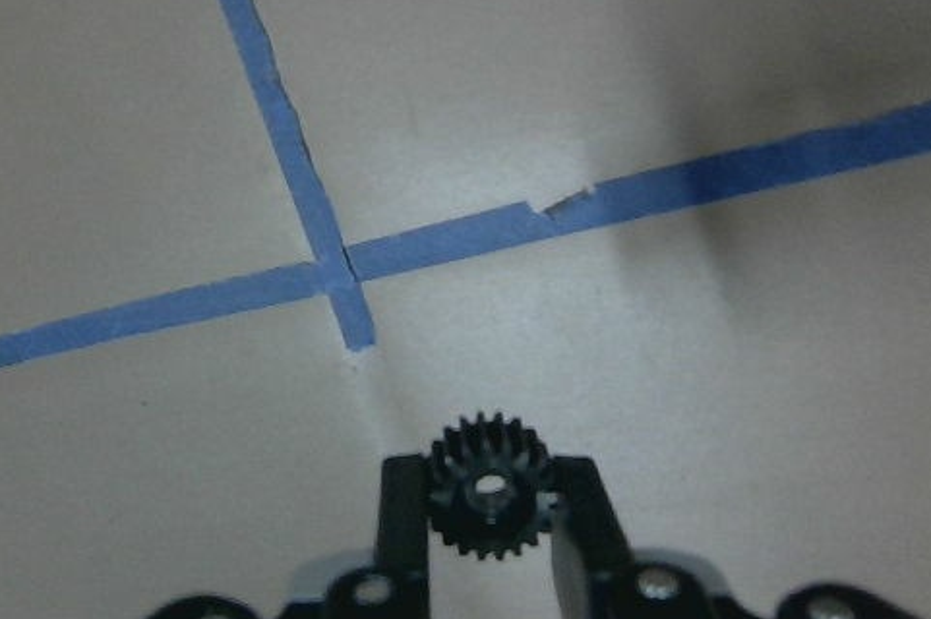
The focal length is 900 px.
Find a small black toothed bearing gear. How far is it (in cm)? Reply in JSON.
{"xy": [488, 465], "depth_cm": 15.1}
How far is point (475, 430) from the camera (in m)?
0.156
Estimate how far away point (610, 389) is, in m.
0.213
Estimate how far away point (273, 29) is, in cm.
21.9
